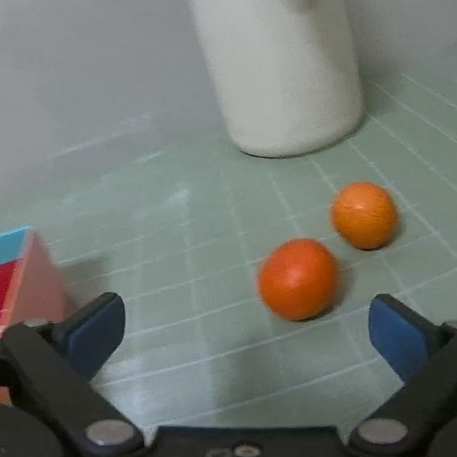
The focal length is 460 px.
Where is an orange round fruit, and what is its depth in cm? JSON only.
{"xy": [299, 275], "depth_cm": 20.9}
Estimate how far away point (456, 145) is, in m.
0.331
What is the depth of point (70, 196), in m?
0.437
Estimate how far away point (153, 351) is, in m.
0.231
